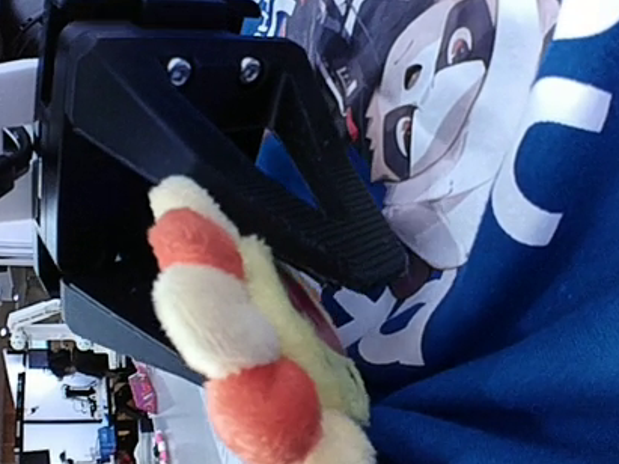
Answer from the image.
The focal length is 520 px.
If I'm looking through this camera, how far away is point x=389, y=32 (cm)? 14.7 cm.
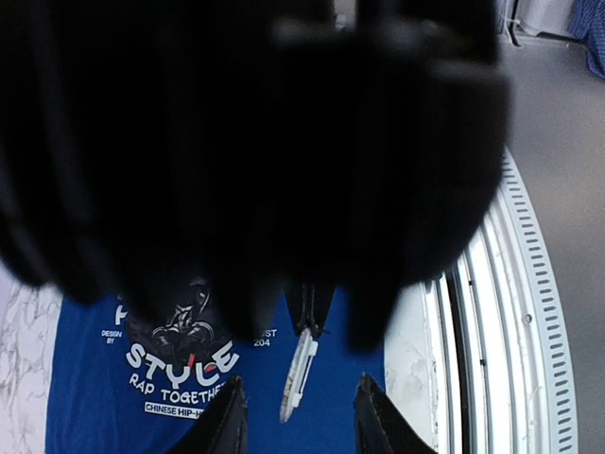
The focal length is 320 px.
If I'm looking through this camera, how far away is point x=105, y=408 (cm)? 30.8 cm.
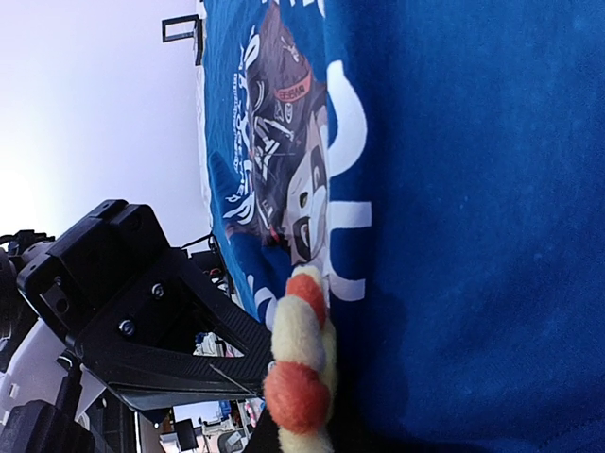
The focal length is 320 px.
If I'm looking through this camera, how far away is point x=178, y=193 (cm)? 79.8 cm.
